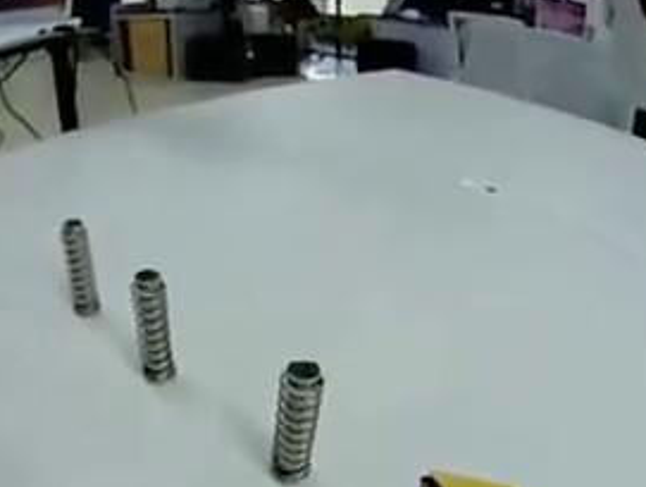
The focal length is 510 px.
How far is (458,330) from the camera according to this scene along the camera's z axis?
0.30 meters

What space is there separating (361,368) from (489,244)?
0.668 ft

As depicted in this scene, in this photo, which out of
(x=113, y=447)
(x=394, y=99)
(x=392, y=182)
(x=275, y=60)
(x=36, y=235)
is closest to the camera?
(x=113, y=447)

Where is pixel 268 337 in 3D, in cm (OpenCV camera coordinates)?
(-3.0, 5.3, 27.9)

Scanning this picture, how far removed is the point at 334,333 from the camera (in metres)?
0.29

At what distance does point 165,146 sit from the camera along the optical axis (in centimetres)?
59.2

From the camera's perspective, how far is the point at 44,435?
19.4 centimetres

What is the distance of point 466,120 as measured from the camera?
830 millimetres

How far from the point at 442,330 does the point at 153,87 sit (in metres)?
4.47

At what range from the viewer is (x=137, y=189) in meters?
0.46

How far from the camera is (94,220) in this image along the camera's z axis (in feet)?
1.30

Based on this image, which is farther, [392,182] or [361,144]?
[361,144]

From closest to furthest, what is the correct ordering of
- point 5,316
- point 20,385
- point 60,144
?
point 20,385
point 5,316
point 60,144

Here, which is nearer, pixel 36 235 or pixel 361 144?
pixel 36 235

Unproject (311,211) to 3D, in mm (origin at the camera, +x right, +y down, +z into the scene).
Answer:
(-10, -28, 445)

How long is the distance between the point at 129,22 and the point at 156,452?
17.519 feet

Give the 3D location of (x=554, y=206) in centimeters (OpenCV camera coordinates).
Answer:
(25.8, -4.1, 51.3)

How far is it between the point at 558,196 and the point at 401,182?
0.641ft

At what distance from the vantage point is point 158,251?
1.175 feet

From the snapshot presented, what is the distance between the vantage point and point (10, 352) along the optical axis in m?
0.24

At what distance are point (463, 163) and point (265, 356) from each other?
434 millimetres

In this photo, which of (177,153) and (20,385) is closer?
(20,385)

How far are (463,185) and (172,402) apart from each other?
0.41 metres
